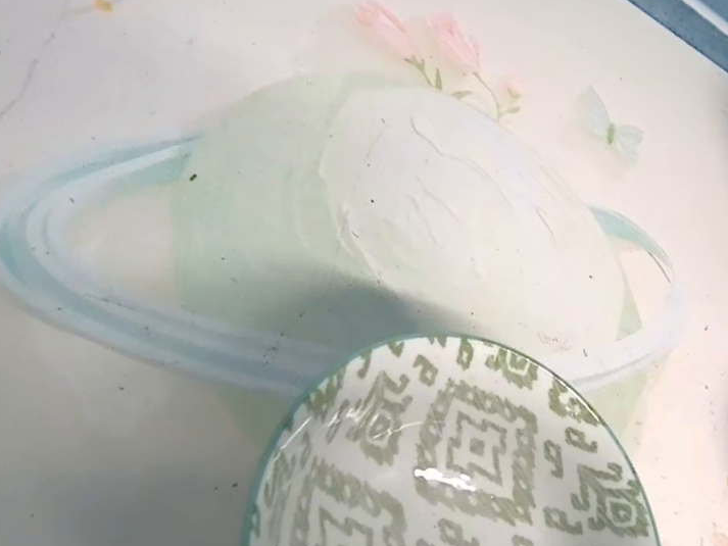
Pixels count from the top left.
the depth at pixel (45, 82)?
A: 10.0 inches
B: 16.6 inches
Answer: A
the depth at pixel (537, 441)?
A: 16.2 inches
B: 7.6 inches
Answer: B
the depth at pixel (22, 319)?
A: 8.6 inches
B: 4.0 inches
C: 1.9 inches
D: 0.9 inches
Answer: A
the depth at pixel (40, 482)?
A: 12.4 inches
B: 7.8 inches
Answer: B
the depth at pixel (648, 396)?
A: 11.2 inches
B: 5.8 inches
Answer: A
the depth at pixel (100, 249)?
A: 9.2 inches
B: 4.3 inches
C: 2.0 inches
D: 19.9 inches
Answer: A
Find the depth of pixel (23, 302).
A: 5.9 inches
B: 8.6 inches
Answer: B
